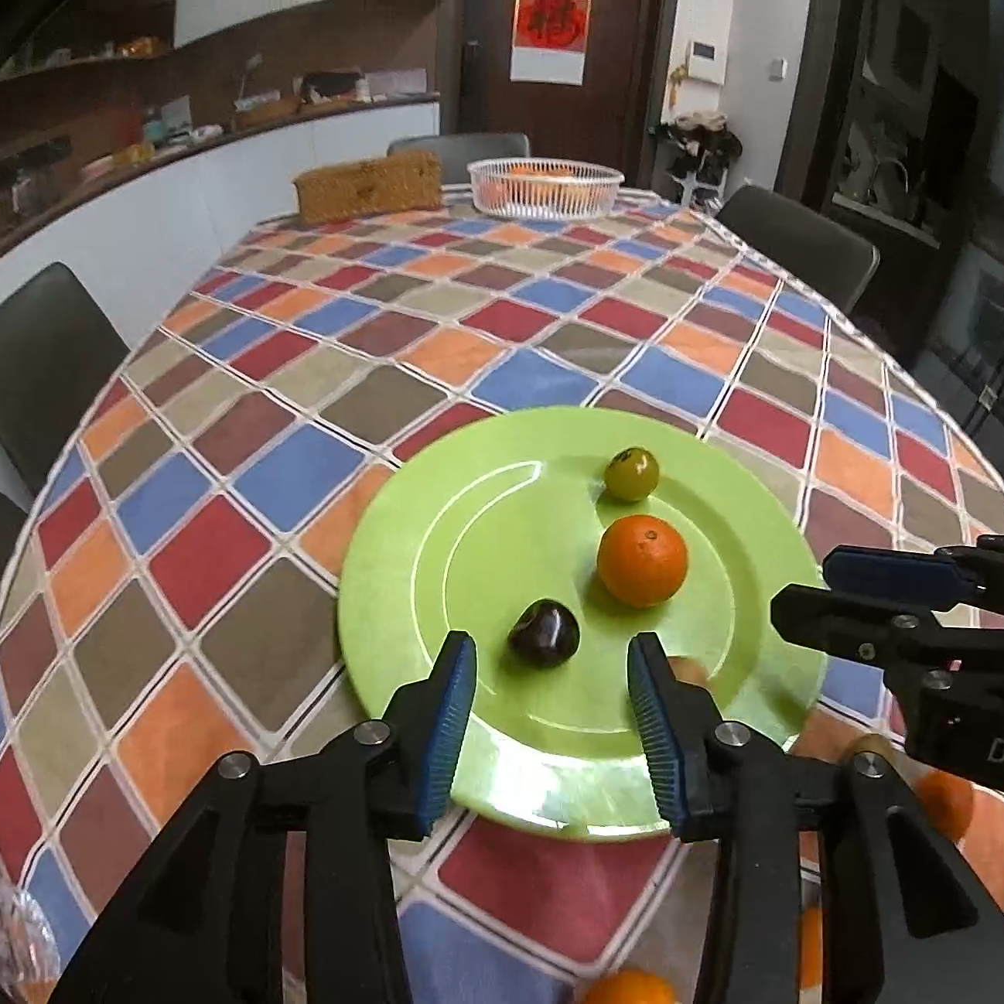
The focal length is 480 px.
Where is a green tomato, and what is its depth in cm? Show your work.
Location: (632, 475)
Endpoints: (611, 495), (652, 455)
Span in pixels = √((652 − 611)² + (495 − 455)²) = 57 px
Physical span ≈ 2.9 cm
Distance = focal length × physical span / span in pixels = 480 × 2.9 / 57 = 24.4 cm
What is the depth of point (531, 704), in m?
0.177
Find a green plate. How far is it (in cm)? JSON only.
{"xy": [490, 524], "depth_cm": 23.1}
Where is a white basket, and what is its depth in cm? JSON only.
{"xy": [567, 192], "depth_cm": 62.0}
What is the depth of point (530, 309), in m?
0.401
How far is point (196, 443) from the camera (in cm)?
26.7
